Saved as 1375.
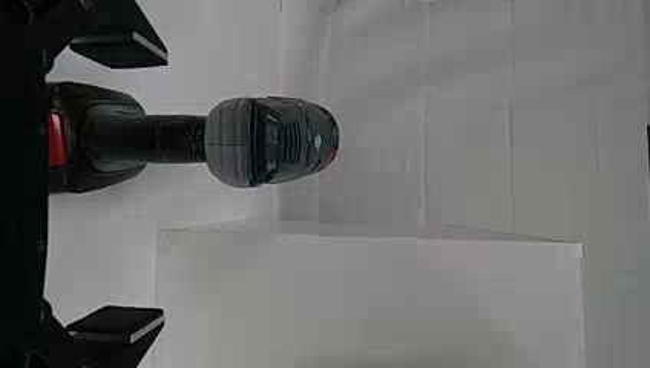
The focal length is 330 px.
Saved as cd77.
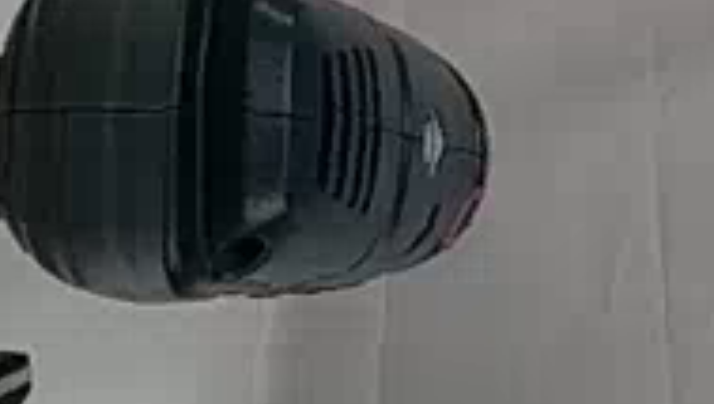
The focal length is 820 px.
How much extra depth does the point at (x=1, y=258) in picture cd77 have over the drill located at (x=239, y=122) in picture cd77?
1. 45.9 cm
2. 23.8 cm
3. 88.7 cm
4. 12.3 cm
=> 2
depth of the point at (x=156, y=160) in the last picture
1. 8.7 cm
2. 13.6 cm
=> 1
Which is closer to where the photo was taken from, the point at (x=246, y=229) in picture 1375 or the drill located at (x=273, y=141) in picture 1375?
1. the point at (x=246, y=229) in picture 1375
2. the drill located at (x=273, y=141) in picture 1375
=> 2
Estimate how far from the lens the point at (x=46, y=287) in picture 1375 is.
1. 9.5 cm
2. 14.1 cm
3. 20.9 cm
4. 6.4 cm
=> 3
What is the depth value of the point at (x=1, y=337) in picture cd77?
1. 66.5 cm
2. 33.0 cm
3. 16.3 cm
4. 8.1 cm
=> 2
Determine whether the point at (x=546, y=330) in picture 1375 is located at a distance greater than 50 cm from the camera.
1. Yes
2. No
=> 2
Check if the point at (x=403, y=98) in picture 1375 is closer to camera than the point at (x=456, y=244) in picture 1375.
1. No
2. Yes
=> 1
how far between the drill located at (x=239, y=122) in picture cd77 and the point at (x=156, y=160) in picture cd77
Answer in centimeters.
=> 1.0 cm
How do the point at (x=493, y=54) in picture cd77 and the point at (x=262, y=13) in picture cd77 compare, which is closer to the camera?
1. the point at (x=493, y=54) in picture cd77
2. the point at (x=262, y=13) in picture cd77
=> 2
